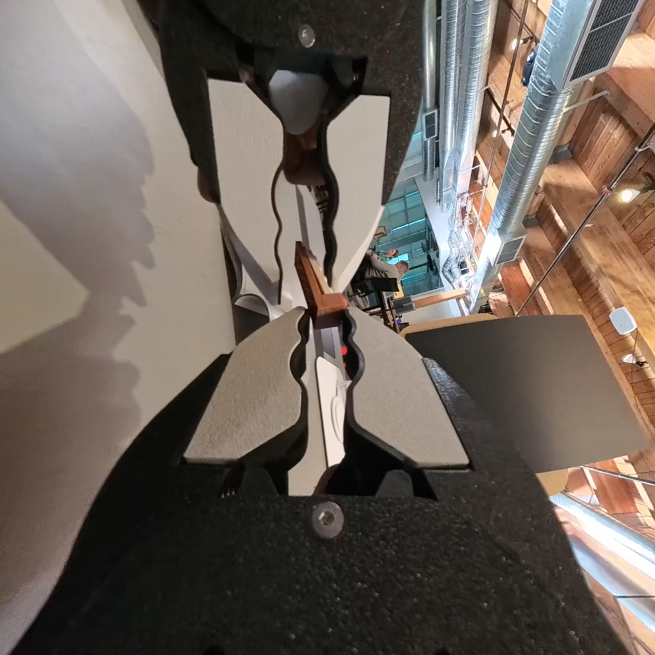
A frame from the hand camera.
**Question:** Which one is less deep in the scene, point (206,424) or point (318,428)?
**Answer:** point (206,424)

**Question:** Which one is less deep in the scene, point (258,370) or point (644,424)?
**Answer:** point (258,370)

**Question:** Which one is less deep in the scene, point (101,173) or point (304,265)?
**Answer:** point (304,265)

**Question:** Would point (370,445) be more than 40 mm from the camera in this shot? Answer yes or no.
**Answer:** yes

